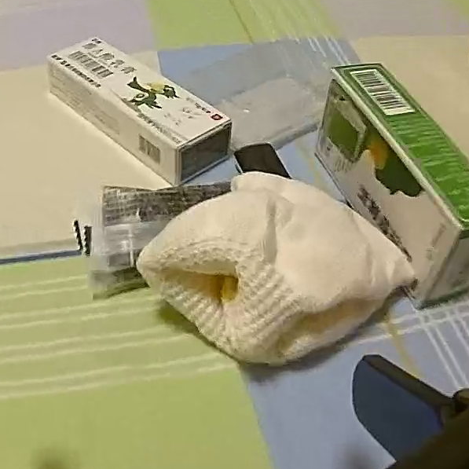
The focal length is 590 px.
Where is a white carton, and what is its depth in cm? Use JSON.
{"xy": [139, 108], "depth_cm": 31.1}
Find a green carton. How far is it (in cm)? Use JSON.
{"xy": [413, 181], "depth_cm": 23.2}
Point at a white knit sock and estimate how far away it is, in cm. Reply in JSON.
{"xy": [276, 269], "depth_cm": 20.7}
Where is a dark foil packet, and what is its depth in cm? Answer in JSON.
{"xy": [139, 221], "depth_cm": 25.9}
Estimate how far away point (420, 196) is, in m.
0.230
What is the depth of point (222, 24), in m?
0.432
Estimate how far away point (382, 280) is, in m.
0.228
